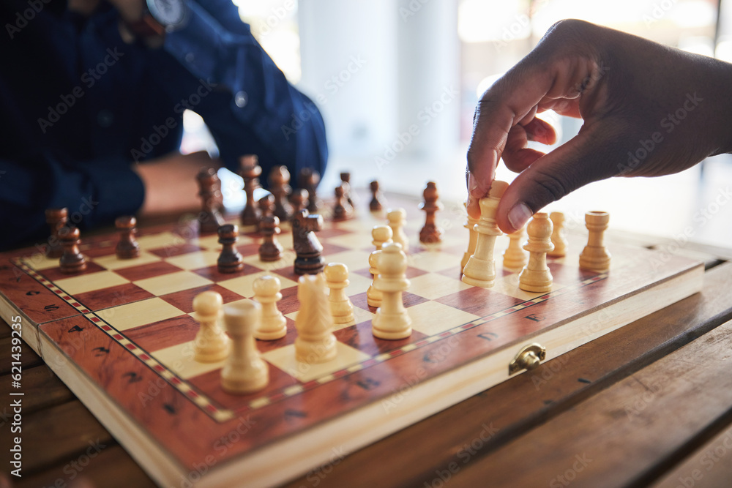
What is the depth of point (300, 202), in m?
0.74
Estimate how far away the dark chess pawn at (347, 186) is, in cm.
81.1
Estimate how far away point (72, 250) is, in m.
0.59
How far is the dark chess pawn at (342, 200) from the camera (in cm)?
76.6
